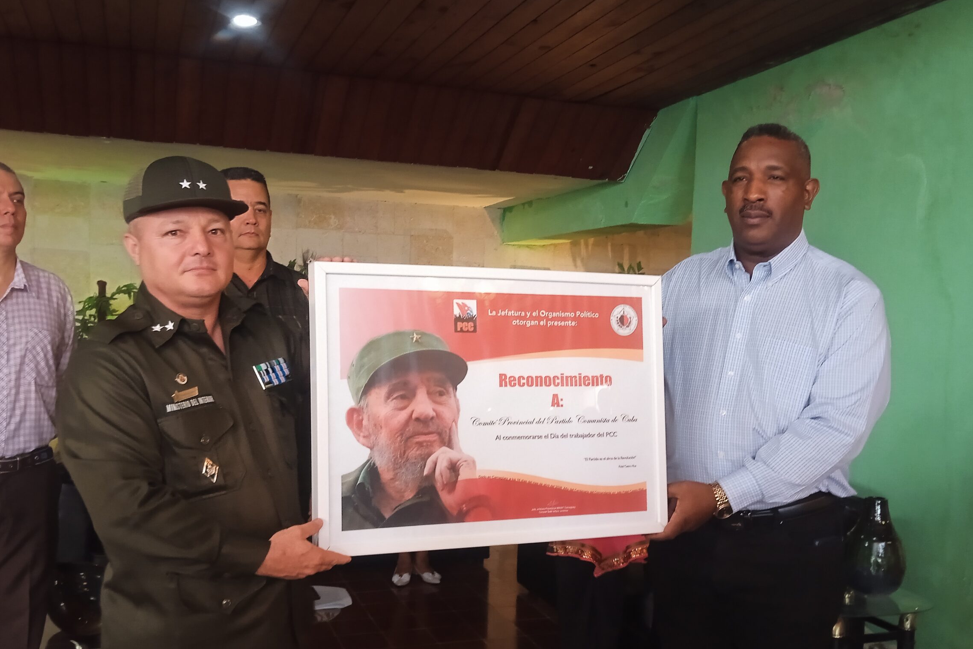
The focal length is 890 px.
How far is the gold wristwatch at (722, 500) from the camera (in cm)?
172.0
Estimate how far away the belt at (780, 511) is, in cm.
187.0
